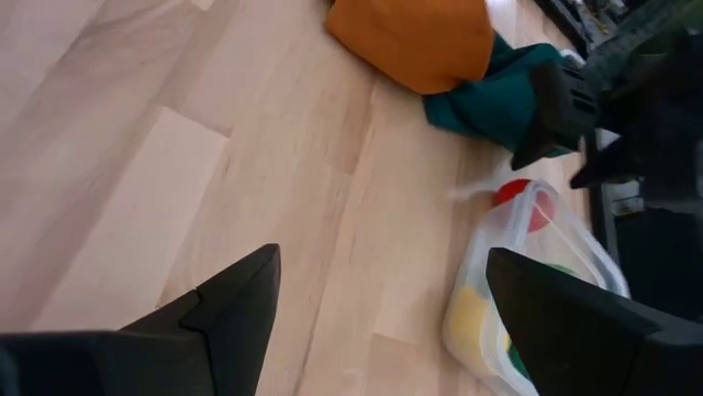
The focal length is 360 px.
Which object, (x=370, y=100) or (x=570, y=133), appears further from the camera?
(x=370, y=100)

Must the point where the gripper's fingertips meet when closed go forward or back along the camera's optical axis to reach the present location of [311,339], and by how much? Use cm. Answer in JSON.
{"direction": "forward", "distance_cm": 11.7}

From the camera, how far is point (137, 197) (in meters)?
0.191

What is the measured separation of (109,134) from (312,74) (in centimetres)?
15.0

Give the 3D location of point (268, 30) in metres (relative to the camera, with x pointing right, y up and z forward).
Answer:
(-0.062, 0.130, 0.269)

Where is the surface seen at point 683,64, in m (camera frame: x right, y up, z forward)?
(0.218, 0.090, 0.232)

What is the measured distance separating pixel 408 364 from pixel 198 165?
20.1cm

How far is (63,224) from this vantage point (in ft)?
0.558

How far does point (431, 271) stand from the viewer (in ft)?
0.986

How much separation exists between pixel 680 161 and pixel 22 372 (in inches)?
12.56

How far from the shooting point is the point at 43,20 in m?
0.188

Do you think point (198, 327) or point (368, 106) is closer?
point (198, 327)

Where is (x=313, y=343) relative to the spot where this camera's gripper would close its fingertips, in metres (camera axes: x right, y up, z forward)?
(-0.034, -0.071, 0.116)

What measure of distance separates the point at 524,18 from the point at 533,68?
377mm

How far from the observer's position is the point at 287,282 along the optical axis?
22.7 centimetres

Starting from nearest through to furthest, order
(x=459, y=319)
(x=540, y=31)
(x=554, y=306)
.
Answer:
(x=554, y=306) < (x=459, y=319) < (x=540, y=31)

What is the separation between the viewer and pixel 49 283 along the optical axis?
0.532ft

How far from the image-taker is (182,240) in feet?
0.651

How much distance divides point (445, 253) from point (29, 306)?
276mm

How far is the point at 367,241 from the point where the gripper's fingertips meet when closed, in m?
0.162

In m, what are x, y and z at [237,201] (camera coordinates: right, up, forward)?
(-0.070, 0.000, 0.222)

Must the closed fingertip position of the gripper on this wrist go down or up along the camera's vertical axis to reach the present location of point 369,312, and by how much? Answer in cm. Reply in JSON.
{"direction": "down", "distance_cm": 6.0}

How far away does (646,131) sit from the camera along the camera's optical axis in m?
0.250

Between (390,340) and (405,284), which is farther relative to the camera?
(405,284)

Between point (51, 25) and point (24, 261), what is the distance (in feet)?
0.410

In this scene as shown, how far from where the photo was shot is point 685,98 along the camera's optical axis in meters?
0.231

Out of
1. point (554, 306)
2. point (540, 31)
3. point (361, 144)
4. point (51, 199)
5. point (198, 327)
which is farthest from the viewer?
point (540, 31)
